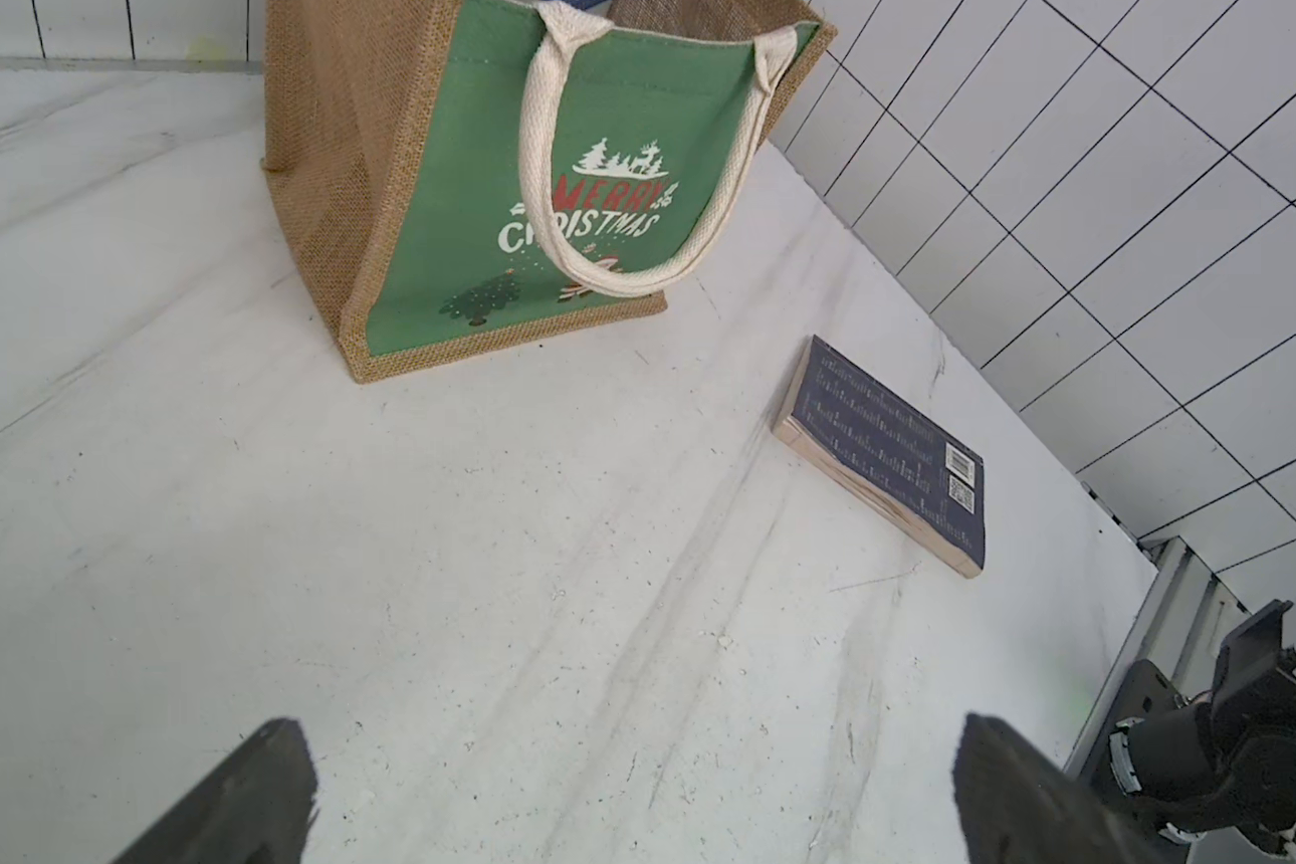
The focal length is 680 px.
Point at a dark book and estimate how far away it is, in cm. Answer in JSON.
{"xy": [870, 440], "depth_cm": 53.7}
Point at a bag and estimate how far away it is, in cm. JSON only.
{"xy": [461, 109], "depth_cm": 28.5}
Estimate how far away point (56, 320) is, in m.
0.344
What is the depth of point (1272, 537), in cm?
61.9
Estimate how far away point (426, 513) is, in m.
0.366
